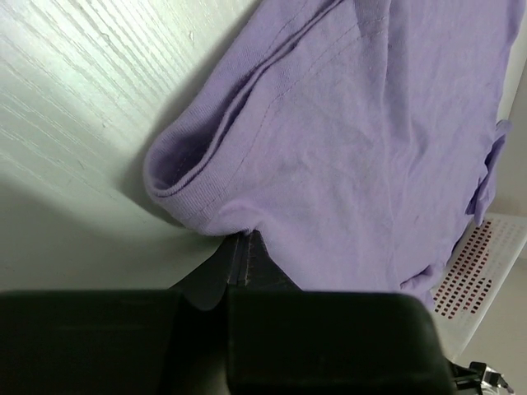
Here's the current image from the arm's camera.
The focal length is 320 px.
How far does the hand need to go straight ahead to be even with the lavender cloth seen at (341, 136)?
about 57 mm
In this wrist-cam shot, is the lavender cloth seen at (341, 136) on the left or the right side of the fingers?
right
